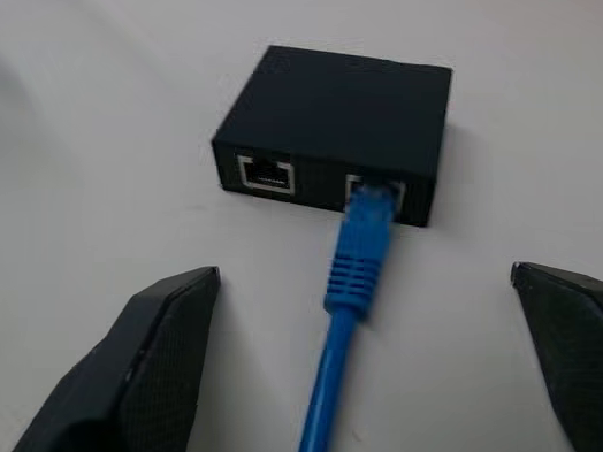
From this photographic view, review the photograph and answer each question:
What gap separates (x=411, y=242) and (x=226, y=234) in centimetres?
4.8

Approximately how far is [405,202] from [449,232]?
16mm

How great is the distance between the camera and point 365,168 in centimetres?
10.9

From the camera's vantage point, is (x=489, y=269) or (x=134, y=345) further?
(x=489, y=269)

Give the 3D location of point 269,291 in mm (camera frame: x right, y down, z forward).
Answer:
(-7, 16, 109)

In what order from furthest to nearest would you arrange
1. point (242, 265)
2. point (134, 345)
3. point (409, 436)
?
point (242, 265), point (409, 436), point (134, 345)

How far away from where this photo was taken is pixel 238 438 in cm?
8.8

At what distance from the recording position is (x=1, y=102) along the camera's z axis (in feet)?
0.531

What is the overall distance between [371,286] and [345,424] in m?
0.029

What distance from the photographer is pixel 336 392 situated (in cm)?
8.9

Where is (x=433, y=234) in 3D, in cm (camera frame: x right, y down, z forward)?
(3.5, 0.2, 11.9)

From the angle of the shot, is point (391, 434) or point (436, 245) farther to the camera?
point (436, 245)

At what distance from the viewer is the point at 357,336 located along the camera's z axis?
0.101 metres

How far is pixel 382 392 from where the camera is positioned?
93 millimetres

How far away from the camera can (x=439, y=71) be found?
133mm

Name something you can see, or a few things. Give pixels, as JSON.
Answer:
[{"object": "small black box", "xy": [338, 124]}]

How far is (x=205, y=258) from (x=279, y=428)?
46 mm

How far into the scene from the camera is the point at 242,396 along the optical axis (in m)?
0.093
